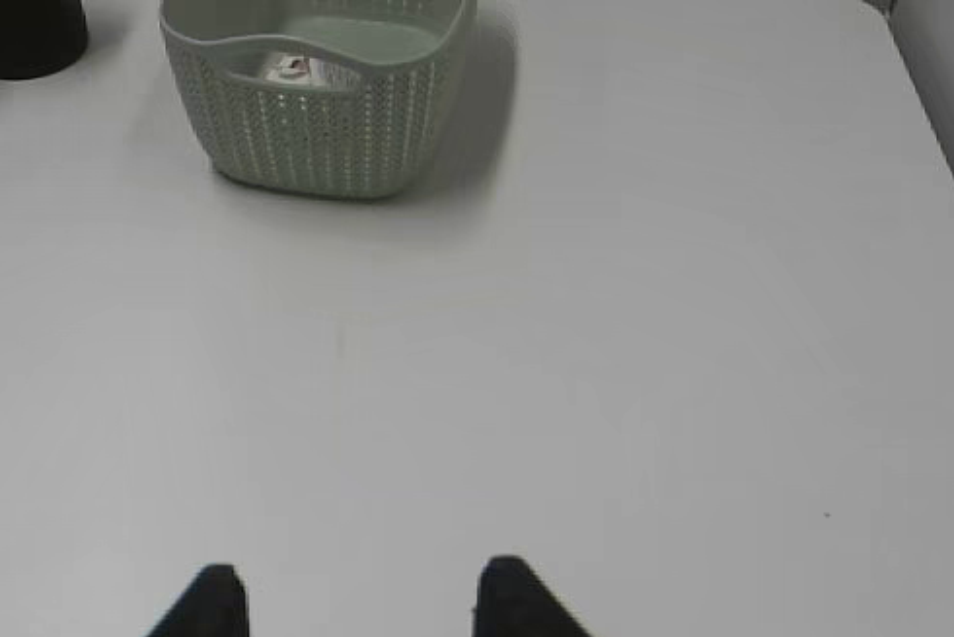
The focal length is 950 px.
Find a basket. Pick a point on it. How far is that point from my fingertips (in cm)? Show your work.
Where the fingertips would meet: at (367, 632), depth: about 12.1 cm
Basket: at (316, 117), depth: about 46.2 cm
Forward = object depth - fingertip depth = 46.2 - 12.1 = 34.1 cm
Right of the fingertips: about -2.8 cm
Down from the fingertips: about -17.7 cm
Distance = sqrt(forward^2 + right^2 + down^2) = sqrt(34.1^2 + (-2.8)^2 + (-17.7)^2) = 38.5 cm
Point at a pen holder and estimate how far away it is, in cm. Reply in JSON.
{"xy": [14, 30], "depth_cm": 56.0}
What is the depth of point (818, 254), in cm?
48.6
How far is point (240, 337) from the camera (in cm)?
45.2
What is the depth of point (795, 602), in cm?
36.9
